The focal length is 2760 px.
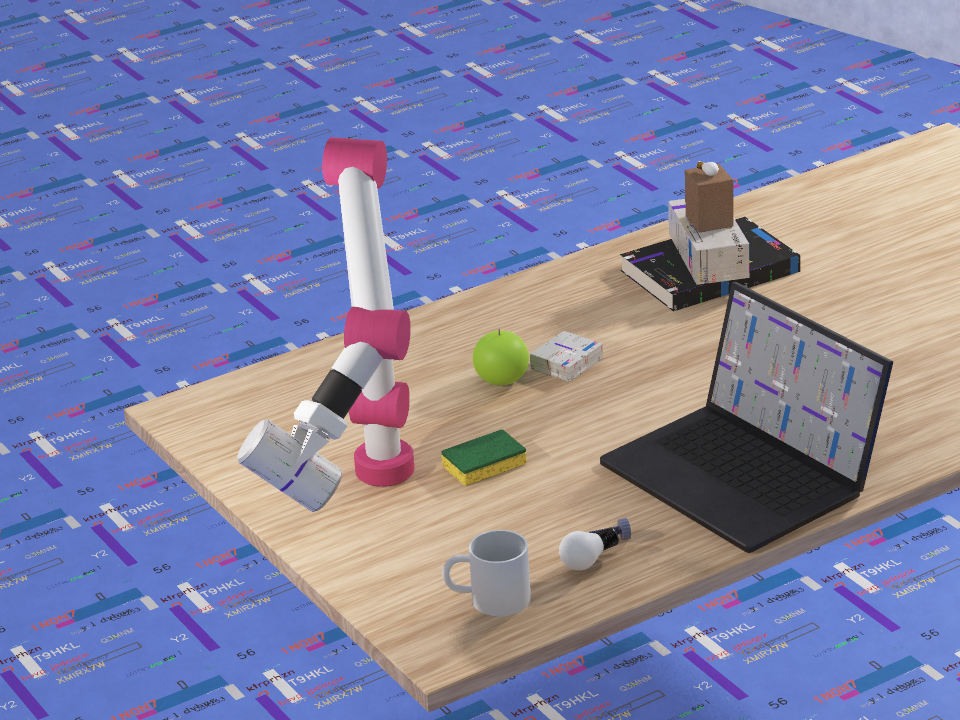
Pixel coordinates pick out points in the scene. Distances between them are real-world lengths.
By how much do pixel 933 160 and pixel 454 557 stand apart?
1479mm

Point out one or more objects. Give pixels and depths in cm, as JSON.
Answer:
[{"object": "can", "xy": [282, 470], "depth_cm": 346.9}]

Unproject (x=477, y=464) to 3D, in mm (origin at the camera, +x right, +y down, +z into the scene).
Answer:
(-4, 146, 3862)

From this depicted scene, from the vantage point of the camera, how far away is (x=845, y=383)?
3779mm

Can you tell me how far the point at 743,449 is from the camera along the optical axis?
3.883 metres

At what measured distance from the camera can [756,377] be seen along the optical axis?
3.910 metres

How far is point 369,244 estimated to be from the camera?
3561mm

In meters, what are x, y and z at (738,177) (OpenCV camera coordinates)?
(0.627, -0.443, 6.693)

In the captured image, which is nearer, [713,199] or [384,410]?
[384,410]

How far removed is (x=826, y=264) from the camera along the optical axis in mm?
4372

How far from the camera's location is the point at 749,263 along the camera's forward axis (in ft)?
14.192

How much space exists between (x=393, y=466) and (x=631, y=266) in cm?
68.3

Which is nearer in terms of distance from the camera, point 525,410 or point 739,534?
point 739,534

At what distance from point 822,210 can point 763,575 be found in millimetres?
951

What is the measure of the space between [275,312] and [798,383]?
255.0 centimetres

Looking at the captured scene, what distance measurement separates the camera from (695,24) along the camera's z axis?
7.516 meters

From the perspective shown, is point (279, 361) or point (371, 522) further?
point (279, 361)

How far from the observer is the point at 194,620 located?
204.58 inches
